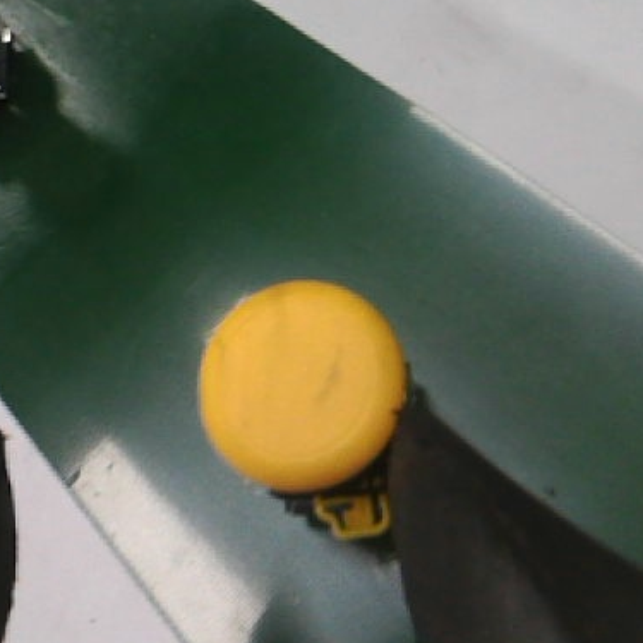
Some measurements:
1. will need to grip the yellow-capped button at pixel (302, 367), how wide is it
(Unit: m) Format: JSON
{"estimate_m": 0.039}
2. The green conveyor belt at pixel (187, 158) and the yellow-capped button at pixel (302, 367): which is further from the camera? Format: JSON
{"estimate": "green conveyor belt"}
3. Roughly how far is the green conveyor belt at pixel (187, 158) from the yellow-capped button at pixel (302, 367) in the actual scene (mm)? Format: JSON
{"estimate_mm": 114}
